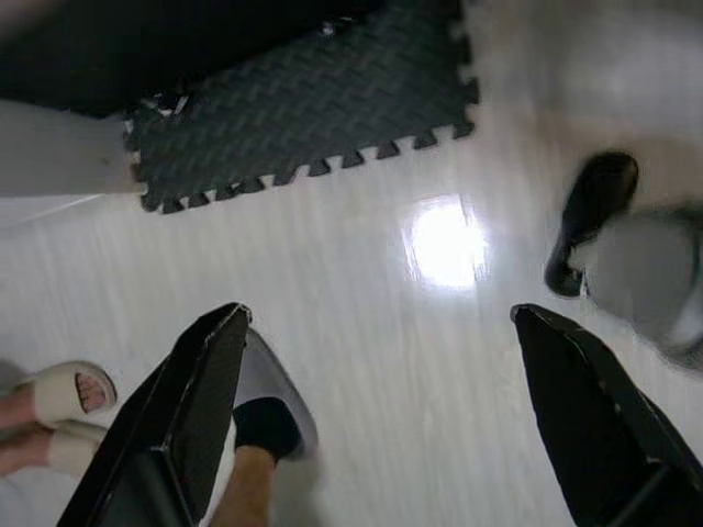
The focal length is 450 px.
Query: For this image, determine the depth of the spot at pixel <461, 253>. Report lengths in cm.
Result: 60.6 cm.
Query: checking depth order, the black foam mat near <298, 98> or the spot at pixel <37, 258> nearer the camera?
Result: The black foam mat near <298, 98>.
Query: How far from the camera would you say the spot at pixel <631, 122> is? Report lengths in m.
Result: 0.522 m.
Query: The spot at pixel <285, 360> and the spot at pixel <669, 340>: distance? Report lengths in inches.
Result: 21.9 in.
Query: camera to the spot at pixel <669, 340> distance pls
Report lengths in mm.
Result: 240 mm.
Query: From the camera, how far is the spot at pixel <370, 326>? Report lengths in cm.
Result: 66.0 cm.
